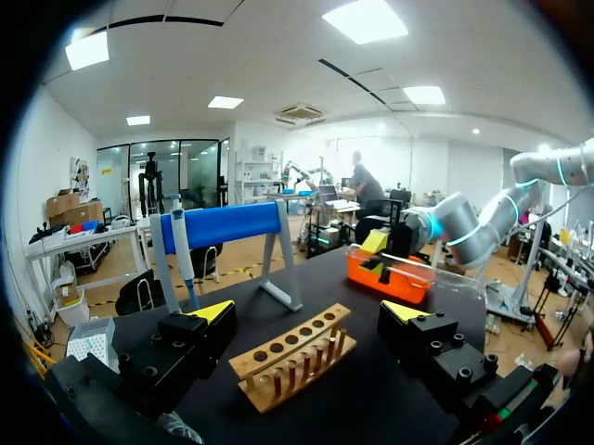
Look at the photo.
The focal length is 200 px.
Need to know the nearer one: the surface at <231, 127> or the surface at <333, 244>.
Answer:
the surface at <333, 244>
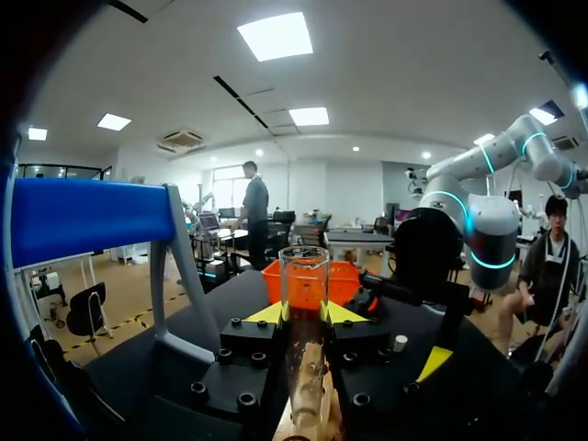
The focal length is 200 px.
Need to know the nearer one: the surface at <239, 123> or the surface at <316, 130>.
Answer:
the surface at <239, 123>
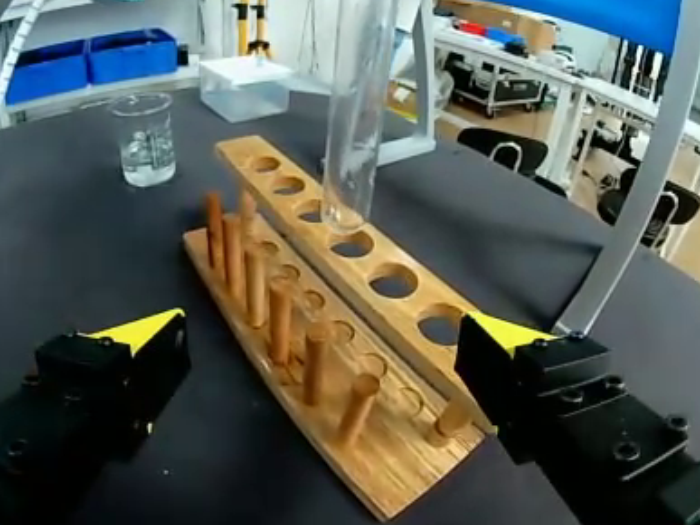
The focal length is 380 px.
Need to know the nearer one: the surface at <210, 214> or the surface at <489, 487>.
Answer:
the surface at <489, 487>
